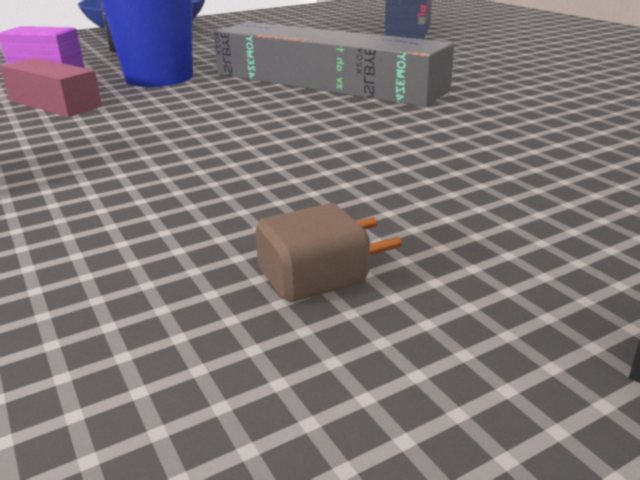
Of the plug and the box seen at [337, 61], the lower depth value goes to the plug.
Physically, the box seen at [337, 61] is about 8 in in length.
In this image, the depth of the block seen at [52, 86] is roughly 17 in.
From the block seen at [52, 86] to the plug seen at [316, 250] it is 12 in.
